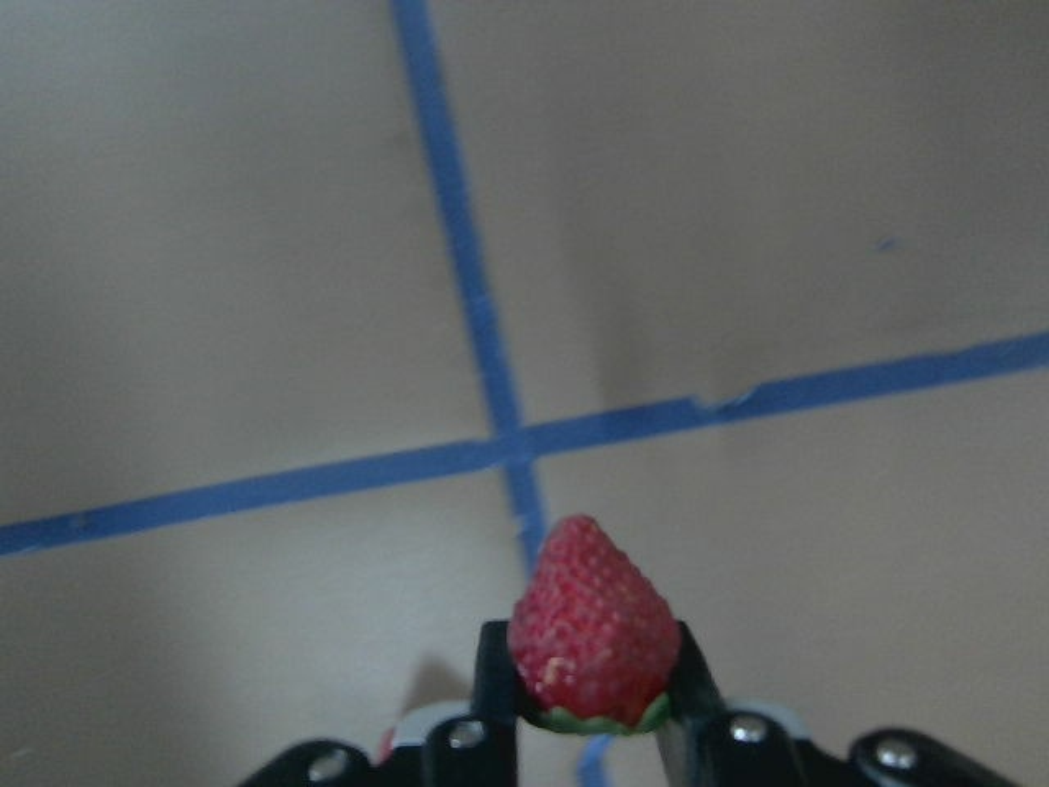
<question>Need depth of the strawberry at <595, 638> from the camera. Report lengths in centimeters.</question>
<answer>12.0 cm.</answer>
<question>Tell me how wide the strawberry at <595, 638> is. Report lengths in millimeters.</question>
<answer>28 mm.</answer>
